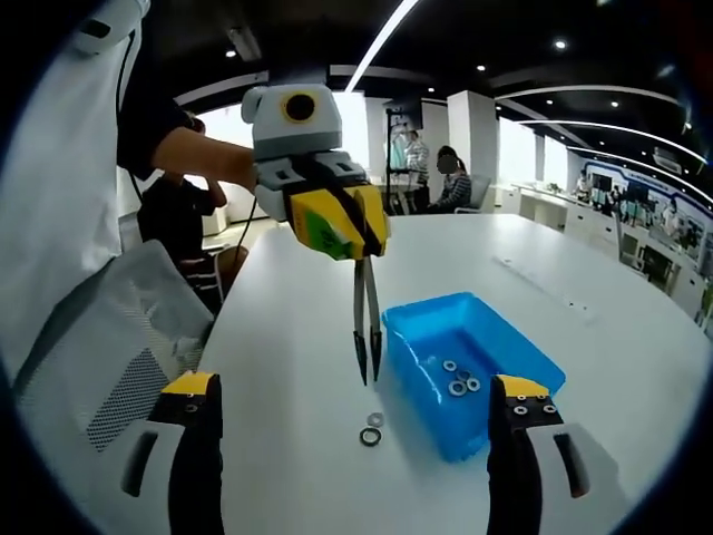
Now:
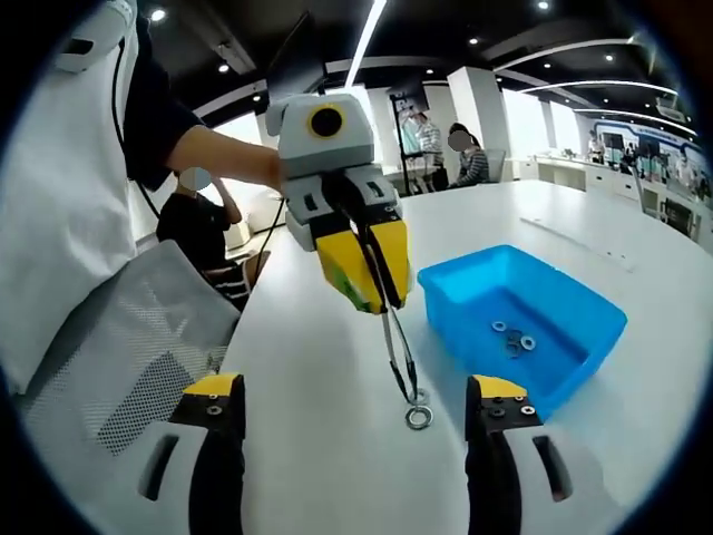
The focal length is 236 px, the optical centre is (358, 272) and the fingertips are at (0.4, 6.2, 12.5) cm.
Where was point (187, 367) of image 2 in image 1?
[165, 368]
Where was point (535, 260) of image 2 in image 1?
[491, 310]
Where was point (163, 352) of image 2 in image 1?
[142, 352]
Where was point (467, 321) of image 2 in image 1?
[421, 359]
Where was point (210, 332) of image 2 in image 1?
[186, 333]
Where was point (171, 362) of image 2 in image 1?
[149, 363]
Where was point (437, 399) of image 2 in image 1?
[387, 423]
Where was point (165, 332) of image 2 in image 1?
[145, 331]
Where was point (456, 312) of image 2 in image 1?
[412, 350]
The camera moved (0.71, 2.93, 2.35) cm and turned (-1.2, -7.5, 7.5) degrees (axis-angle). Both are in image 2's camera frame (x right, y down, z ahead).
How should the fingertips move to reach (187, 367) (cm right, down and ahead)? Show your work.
In image 1: (165, 368)
Lens distortion: too large to triangulate
Depth: about 20.7 cm
Right of the camera: about -20.1 cm
Down from the camera: about 11.2 cm
Offset = (right, down, depth) - fingertips = (-20.1, 11.2, 20.7) - (0.4, 6.2, 12.5) = (-20.5, 5.0, 8.2) cm
Would closing now pinch that exact spot? no
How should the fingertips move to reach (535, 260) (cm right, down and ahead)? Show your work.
In image 1: (491, 310)
Lens distortion: too large to triangulate
Depth: about 18.5 cm
Right of the camera: about 17.5 cm
Down from the camera: about -1.2 cm
Offset = (right, down, depth) - fingertips = (17.5, -1.2, 18.5) - (0.4, 6.2, 12.5) = (17.1, -7.4, 6.0) cm
Would closing now pinch that exact spot? no
